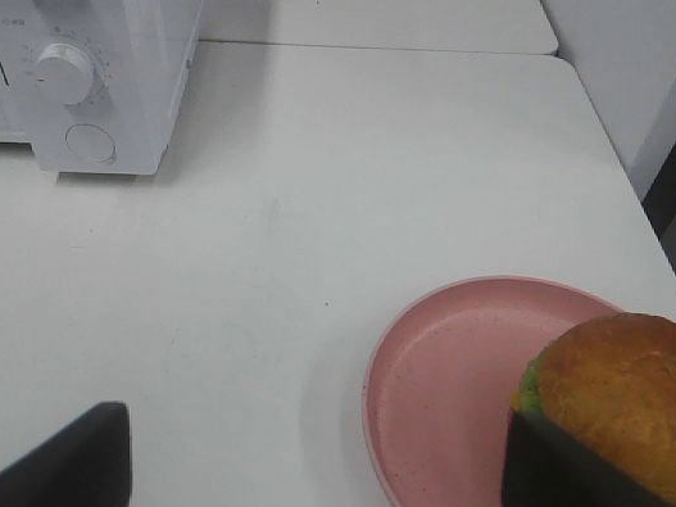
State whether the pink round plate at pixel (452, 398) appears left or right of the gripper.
right
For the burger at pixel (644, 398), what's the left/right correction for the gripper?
right by 5.9 inches
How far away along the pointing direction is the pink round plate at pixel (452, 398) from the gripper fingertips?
about 9.7 inches
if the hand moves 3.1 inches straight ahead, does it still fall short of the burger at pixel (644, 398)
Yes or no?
yes
